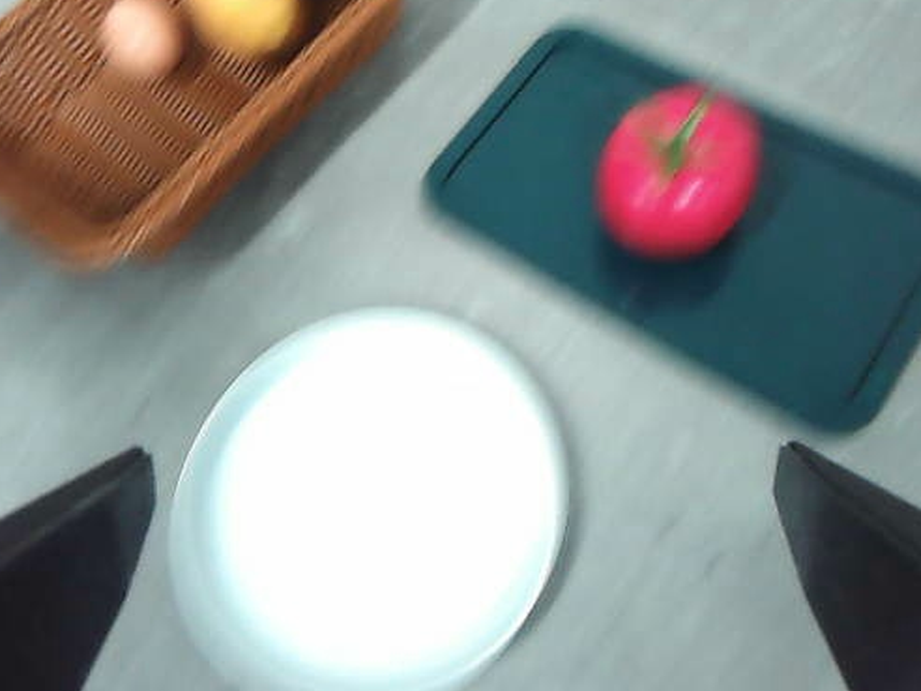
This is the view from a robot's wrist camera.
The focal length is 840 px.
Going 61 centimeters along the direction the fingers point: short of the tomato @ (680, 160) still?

no

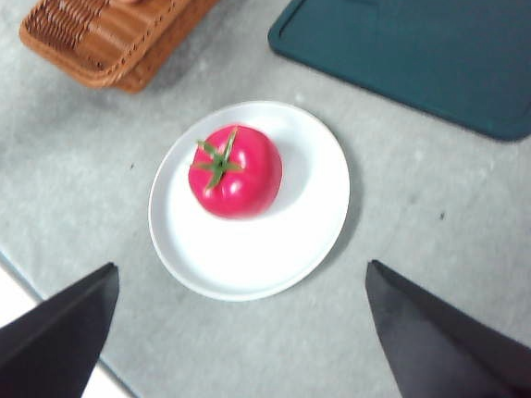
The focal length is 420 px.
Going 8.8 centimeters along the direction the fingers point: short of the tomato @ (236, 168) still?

yes

